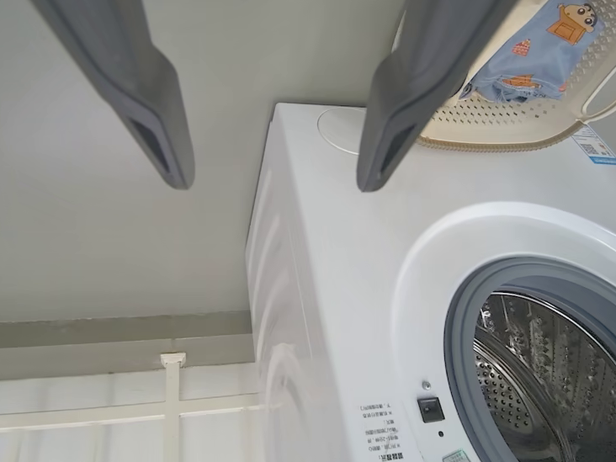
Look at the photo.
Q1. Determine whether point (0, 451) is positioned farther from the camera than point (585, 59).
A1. yep

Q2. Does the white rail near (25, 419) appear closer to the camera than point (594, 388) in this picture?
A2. nope

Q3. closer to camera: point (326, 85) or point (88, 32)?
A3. point (88, 32)

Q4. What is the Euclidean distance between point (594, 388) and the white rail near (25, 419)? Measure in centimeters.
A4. 129.8 cm

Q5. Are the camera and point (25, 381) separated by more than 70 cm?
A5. yep

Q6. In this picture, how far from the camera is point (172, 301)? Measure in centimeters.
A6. 112.1 cm

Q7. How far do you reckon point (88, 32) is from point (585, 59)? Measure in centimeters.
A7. 68.5 cm

